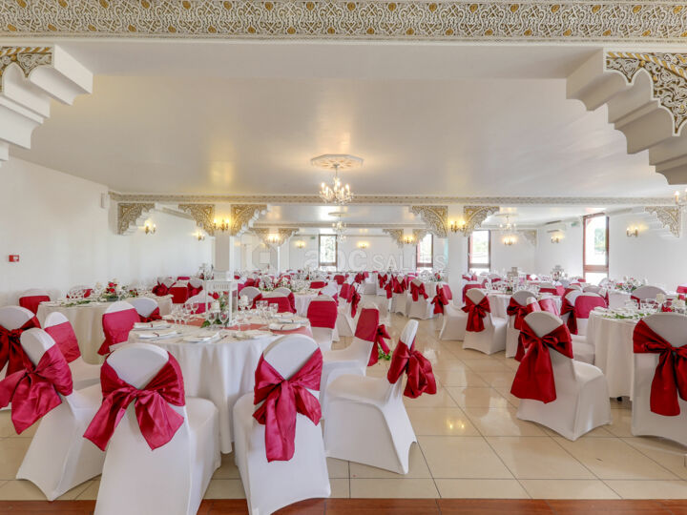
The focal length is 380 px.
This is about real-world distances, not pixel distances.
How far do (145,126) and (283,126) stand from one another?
5.24 feet

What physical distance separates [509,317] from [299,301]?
3354mm

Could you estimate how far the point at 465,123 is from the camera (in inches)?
169

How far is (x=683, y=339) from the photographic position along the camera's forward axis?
2820mm

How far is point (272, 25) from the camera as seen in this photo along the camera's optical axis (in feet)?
7.35

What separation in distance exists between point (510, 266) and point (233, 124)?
15.1 m

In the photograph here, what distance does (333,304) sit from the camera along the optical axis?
430cm

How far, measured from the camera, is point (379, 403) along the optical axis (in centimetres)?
252

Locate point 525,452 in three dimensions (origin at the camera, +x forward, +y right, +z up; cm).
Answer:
(279, 132, -142)

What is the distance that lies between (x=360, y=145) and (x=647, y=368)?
3820mm

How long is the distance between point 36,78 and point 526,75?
3.09 meters

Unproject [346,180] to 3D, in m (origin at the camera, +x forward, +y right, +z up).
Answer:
(7.44, 0.06, 1.49)

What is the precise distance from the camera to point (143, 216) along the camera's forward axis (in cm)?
897

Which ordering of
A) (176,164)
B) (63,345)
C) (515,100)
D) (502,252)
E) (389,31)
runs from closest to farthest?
(389,31) < (63,345) < (515,100) < (176,164) < (502,252)

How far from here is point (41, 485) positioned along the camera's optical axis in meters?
2.25

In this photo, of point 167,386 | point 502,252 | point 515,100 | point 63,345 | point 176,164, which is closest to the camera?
point 167,386

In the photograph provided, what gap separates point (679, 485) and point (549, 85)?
3100 mm

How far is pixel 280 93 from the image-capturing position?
3.51 m

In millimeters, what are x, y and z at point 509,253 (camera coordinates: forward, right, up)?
(16703, 7224, 187)

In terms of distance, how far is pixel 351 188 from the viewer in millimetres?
8258

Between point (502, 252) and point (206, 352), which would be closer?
point (206, 352)

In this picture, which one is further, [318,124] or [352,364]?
[318,124]

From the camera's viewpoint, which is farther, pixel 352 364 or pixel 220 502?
pixel 352 364
